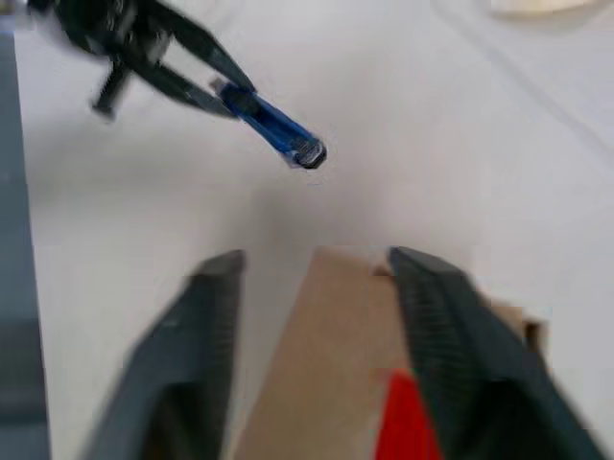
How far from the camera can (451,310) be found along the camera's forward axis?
0.07m

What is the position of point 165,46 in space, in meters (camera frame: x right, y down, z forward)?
(-0.077, -0.105, 0.215)

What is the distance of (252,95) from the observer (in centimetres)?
20.4

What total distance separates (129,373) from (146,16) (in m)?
0.20

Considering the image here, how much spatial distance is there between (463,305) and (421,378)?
0.02m

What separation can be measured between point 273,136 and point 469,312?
5.54 inches

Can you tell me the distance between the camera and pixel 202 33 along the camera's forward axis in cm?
20.1

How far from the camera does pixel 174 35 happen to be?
0.20 m

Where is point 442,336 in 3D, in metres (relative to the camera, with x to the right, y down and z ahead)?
(0.026, 0.020, 0.069)

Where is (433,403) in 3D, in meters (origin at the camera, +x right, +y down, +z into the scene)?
(0.026, 0.034, 0.073)

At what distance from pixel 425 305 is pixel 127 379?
57mm

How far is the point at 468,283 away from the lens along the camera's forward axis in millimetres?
75

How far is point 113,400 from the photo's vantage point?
0.201 ft

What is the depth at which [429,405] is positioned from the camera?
0.246 feet

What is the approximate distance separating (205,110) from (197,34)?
1.54 inches

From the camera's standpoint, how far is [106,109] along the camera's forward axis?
0.22 meters

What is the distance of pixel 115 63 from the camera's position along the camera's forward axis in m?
0.20
